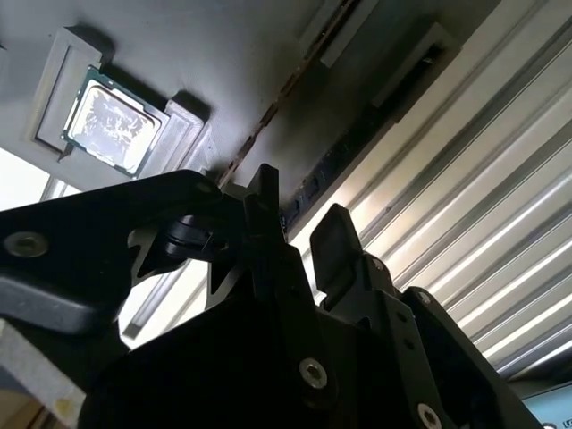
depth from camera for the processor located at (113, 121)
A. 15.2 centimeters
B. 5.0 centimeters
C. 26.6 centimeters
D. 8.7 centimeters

A

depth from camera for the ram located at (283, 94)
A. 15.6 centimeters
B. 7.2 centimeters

A

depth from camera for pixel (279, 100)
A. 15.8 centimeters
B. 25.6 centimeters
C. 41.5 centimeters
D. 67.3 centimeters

A

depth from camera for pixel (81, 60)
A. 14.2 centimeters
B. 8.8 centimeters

A

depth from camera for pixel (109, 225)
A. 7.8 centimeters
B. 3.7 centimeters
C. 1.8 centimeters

A

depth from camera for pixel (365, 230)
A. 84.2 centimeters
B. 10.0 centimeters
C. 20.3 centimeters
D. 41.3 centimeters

C

